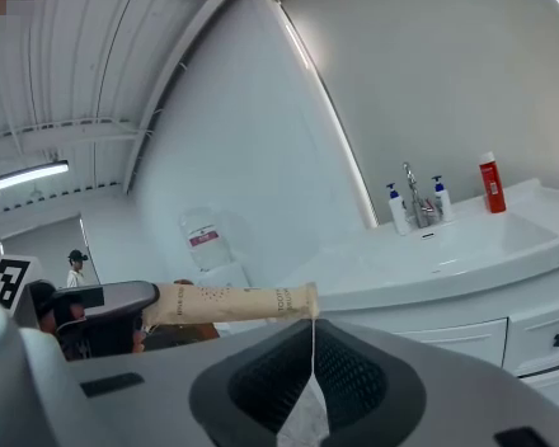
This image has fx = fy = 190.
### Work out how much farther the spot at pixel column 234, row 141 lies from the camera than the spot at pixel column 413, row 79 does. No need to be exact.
58 cm.

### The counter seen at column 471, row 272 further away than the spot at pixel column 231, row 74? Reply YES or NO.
NO.

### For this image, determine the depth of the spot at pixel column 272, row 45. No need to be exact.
89 cm.

